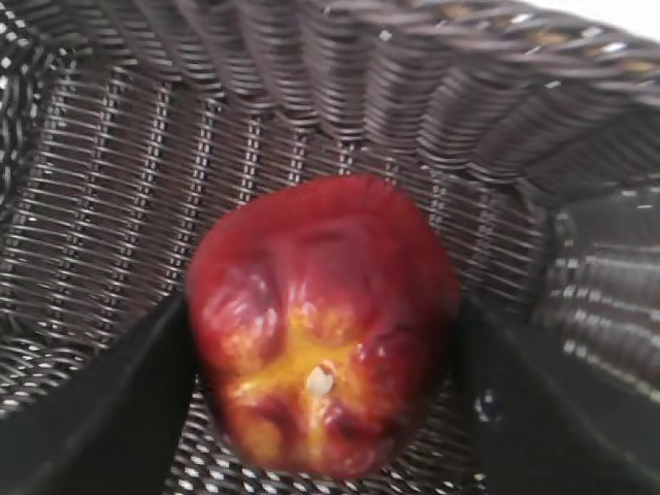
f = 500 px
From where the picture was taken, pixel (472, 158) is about 179 millimeters away.
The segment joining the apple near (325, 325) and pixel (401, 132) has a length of 102 millimeters.
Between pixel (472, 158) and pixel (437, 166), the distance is 15 millimeters.
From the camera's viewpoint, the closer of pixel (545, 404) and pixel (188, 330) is pixel (545, 404).
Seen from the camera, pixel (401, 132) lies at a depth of 176 millimeters.
